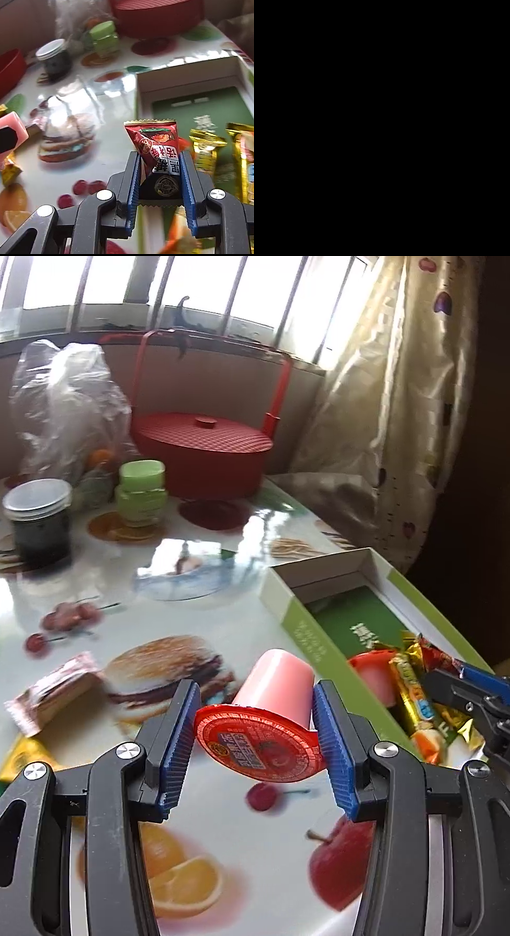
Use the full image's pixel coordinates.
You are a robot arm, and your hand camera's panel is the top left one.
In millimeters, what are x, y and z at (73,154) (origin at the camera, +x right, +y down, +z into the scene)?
(-70, 36, 247)

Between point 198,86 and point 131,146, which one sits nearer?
point 131,146

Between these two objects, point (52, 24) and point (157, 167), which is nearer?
point (157, 167)

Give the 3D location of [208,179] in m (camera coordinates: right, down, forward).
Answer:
(0.040, 0.027, 0.090)

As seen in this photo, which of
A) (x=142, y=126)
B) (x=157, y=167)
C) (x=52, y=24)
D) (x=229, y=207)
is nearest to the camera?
(x=229, y=207)

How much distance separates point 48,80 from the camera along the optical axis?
404 millimetres

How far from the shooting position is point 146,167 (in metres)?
0.11

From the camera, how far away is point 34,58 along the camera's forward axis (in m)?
0.54

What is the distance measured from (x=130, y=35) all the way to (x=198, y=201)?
0.43 metres

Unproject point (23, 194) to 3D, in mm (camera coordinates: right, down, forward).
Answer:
(-141, 92, 226)

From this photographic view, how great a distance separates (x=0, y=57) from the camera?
52.6cm

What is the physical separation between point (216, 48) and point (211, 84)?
0.365ft

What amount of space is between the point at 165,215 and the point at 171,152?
84mm

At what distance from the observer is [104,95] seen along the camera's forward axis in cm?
30.9

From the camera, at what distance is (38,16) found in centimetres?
53.8

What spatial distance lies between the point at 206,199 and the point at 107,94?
0.25 m

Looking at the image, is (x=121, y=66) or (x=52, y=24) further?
(x=52, y=24)

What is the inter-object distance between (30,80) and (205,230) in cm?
48.1

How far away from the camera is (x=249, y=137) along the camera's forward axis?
0.529 feet

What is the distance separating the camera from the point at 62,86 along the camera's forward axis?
1.202ft

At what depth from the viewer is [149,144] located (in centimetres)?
11.7

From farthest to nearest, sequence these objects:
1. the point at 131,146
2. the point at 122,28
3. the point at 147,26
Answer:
the point at 122,28 > the point at 147,26 > the point at 131,146
